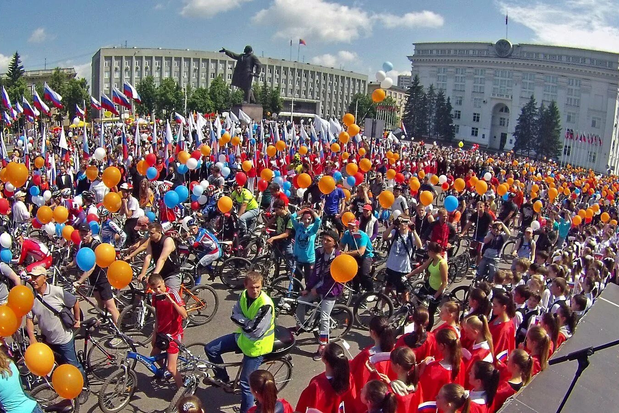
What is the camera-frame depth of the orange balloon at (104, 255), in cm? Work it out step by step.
Edges: (105, 243), (105, 267)
Actual size across the line of sight ≈ 30.4 cm
Size in pixels = 267 − 243 = 24 px
Focal length ≈ 490 px
Distance = focal length × actual size / size in pixels = 490 × 30.4 / 24 = 620.7 cm
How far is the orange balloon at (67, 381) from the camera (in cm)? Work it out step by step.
Edges: (67, 363), (67, 399)
Actual size across the line of sight ≈ 29.0 cm
Size in pixels = 399 − 363 = 36 px
Distance = focal length × actual size / size in pixels = 490 × 29.0 / 36 = 394.7 cm
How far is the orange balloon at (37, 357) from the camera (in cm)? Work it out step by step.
Edges: (39, 342), (39, 376)
Actual size across the line of sight ≈ 28.1 cm
Size in pixels = 376 − 342 = 34 px
Distance = focal length × actual size / size in pixels = 490 × 28.1 / 34 = 405.0 cm
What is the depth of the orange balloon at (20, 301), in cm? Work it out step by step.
Edges: (20, 285), (20, 317)
Actual size across the line of sight ≈ 29.9 cm
Size in pixels = 317 − 285 = 32 px
Distance = focal length × actual size / size in pixels = 490 × 29.9 / 32 = 457.8 cm
